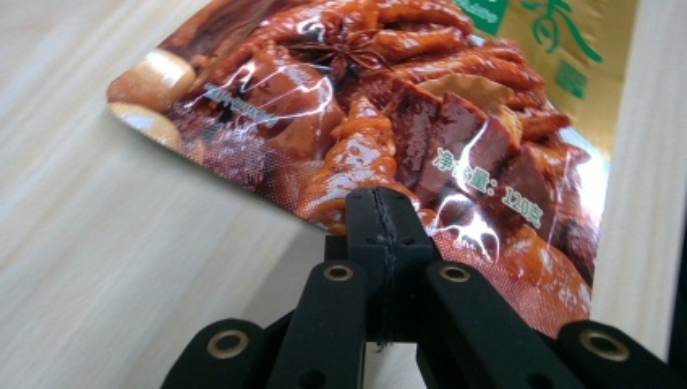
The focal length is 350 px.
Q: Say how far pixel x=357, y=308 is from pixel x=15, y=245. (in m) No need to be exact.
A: Just about 0.10 m.
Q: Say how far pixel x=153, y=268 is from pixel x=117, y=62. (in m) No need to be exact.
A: Just about 0.07 m.
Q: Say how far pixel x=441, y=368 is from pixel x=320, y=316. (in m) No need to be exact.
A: Just about 0.03 m.
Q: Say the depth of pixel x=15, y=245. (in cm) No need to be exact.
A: Its depth is about 10 cm.
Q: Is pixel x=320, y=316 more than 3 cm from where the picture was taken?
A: yes
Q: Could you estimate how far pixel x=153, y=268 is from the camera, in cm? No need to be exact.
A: It's roughly 10 cm from the lens.
